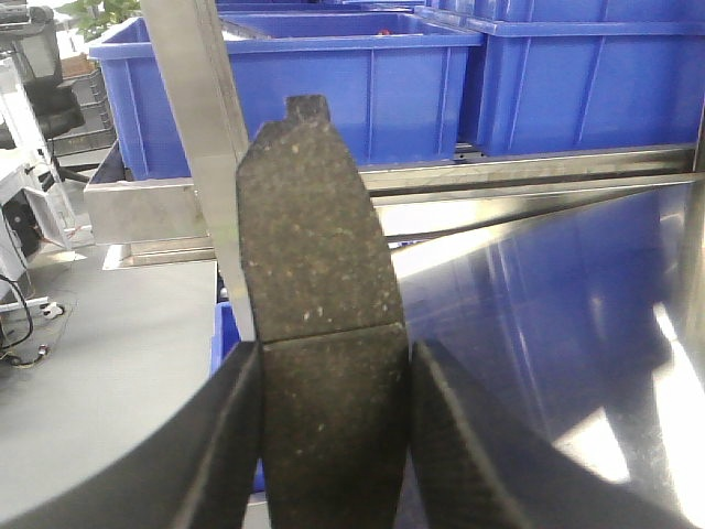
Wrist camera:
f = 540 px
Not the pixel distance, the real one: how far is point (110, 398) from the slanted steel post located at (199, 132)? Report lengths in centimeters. 140.9 cm
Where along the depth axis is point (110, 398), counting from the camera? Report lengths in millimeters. 1681 mm
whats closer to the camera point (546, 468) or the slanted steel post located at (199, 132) point (546, 468)
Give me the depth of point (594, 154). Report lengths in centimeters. 69.1 cm
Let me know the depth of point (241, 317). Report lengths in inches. 24.8 in
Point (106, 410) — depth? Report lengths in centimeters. 163.9 cm
